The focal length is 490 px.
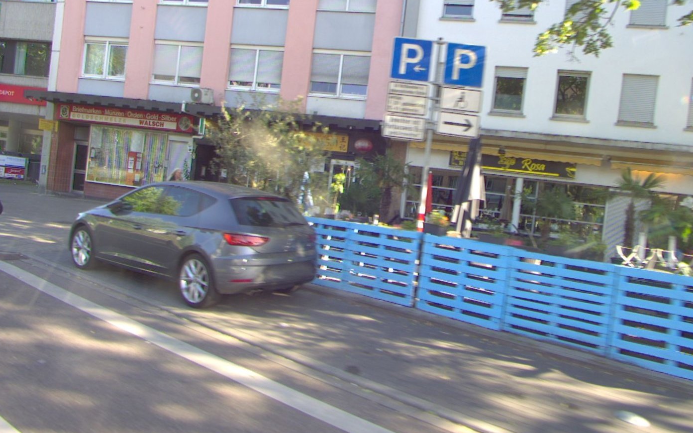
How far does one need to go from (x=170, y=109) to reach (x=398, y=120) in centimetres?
1285

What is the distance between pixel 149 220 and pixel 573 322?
17.6ft

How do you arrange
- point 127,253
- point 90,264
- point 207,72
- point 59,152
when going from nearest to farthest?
point 127,253 → point 90,264 → point 207,72 → point 59,152

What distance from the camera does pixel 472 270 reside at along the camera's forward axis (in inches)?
247

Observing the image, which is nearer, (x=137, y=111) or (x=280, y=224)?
(x=280, y=224)

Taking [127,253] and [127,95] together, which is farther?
[127,95]

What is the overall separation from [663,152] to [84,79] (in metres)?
20.9

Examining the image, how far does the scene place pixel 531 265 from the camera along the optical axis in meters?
5.82

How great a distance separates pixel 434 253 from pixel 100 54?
62.3 ft

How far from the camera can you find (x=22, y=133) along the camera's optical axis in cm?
3546

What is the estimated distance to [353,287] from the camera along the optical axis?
7.38 metres

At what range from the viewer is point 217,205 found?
6.11 m

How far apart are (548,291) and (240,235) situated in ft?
12.1

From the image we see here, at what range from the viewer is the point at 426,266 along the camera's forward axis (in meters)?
6.68

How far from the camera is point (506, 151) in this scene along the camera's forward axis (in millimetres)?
15255

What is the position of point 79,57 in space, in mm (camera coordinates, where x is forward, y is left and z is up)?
(20220, 10612, 6113)

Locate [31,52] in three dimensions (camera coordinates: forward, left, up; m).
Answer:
(32.44, 19.97, 10.06)

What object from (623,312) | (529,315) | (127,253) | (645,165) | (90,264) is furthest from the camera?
(645,165)

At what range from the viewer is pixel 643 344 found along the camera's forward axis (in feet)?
20.7

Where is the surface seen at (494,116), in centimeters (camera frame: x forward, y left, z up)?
(1580, -489, 314)

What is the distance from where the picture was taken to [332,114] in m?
17.4

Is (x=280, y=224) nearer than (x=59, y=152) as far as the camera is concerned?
Yes

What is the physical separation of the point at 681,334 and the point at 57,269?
27.0 ft
